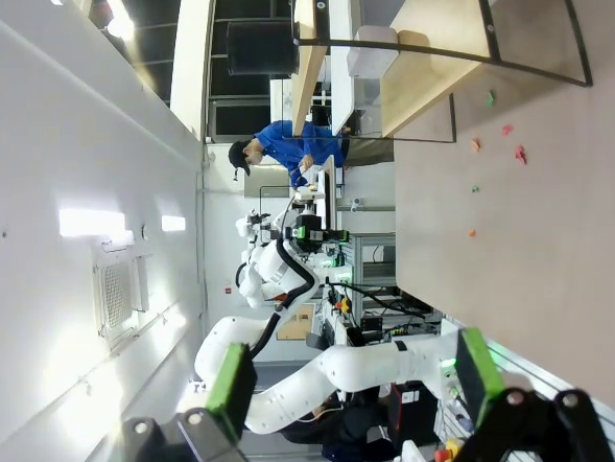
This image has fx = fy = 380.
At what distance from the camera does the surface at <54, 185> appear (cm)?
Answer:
209.4 cm
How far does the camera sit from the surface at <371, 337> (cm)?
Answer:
235.2 cm
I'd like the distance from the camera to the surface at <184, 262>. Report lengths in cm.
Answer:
554.4 cm
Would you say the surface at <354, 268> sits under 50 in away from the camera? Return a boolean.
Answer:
false
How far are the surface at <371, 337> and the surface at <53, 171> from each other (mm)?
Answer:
2332 mm
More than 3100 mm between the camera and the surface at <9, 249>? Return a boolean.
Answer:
false
